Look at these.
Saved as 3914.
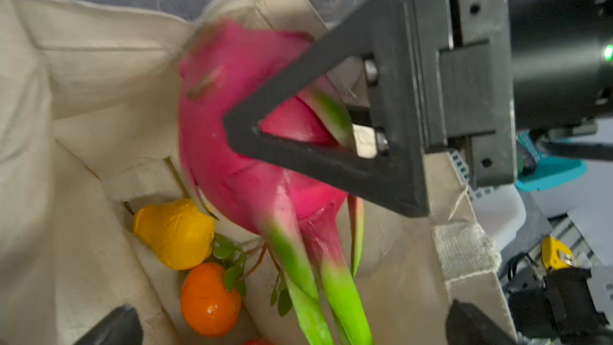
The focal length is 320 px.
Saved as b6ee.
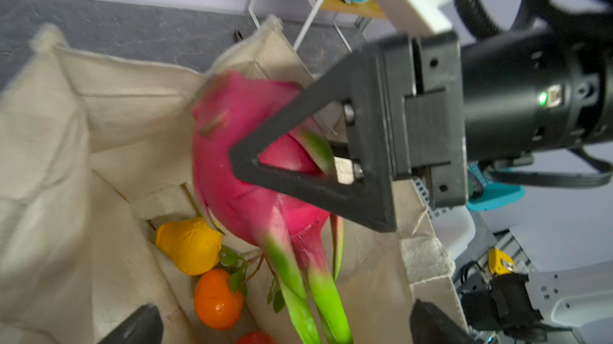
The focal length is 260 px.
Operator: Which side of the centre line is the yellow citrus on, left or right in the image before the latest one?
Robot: Left.
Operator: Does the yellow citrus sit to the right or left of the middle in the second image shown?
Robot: Left.
